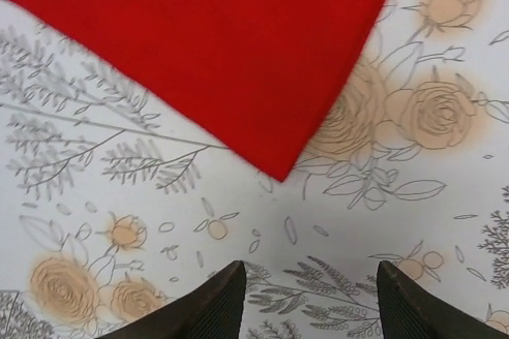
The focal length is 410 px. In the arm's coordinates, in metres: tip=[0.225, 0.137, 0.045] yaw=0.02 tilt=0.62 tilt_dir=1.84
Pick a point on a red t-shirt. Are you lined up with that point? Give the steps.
Red t-shirt: pixel (190, 49)
Spot straight below the gripper: (324, 240)
Gap right in the image ≈ -0.054 m
Gap up in the image ≈ 0.081 m
Image right, in the arm's axes = (cos(yaw), sin(yaw)) = (cos(0.02), sin(0.02)) = (1.000, 0.020)
Image up, in the arm's axes = (-sin(yaw), cos(yaw)) = (-0.020, 1.000)
Move = gap right × image right + gap up × image up = -0.054 × (1.000, 0.020) + 0.081 × (-0.020, 1.000) = (-0.056, 0.080) m
Goal = tip + move = (0.225, 0.137) + (-0.056, 0.080) = (0.169, 0.217) m
Distance to move = √((-0.056)² + 0.080²) = 0.098 m
Lined up (within 0.02 m)? 0.098 ≥ 0.02, so no
